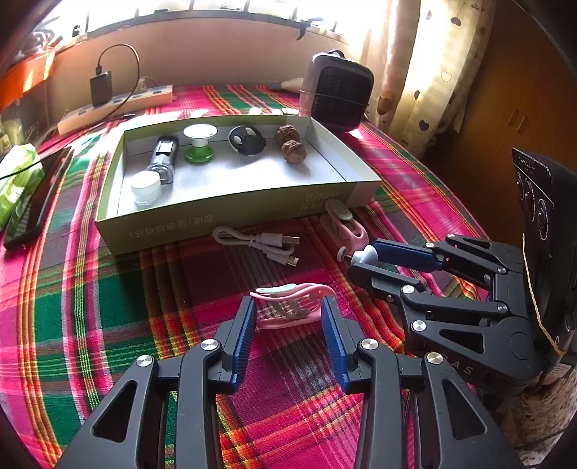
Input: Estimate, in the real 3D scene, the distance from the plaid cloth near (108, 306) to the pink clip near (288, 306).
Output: 4.7 inches
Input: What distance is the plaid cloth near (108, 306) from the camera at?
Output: 4.1 inches
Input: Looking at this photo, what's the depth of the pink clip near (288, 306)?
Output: 4.9 inches
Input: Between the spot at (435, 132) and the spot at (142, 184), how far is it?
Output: 41.4 inches
